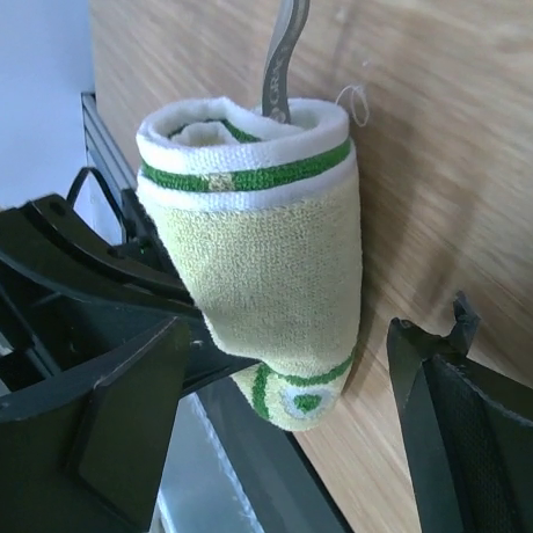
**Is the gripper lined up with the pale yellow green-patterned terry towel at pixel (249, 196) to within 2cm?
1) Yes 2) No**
2

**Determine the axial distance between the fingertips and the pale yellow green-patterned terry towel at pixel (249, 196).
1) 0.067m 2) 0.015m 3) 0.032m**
2

